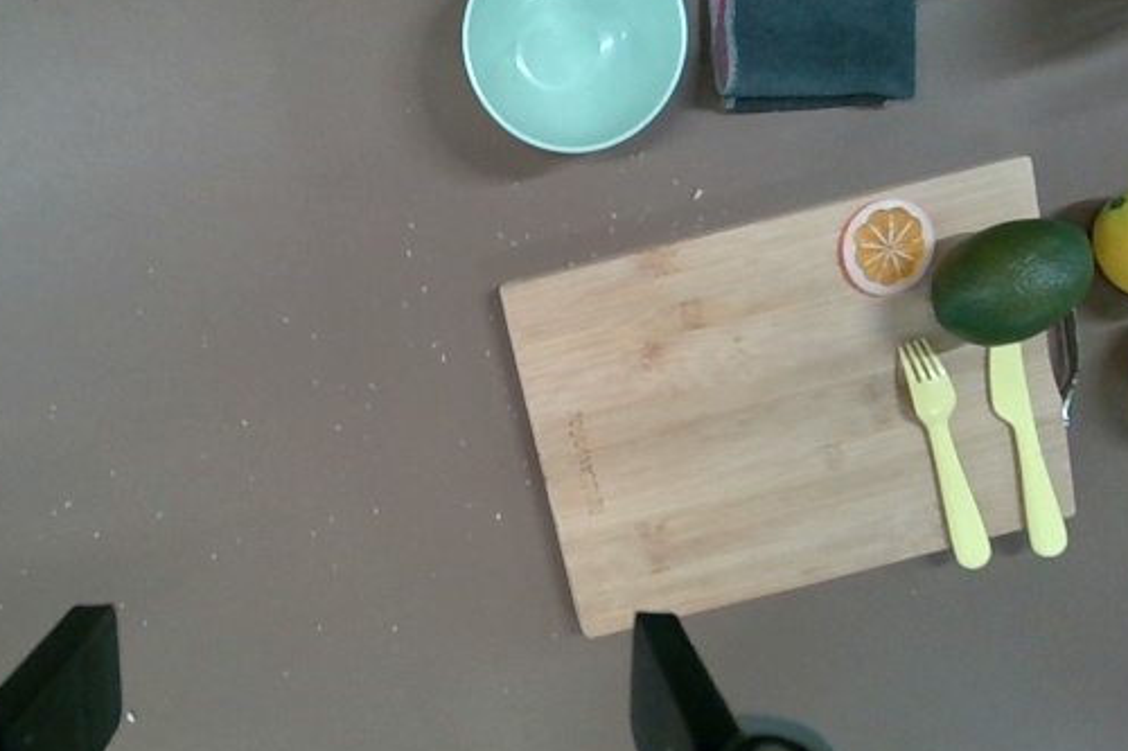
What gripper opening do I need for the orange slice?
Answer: 5.8 centimeters
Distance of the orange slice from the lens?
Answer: 52.1 centimeters
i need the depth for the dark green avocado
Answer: 47.0 centimeters
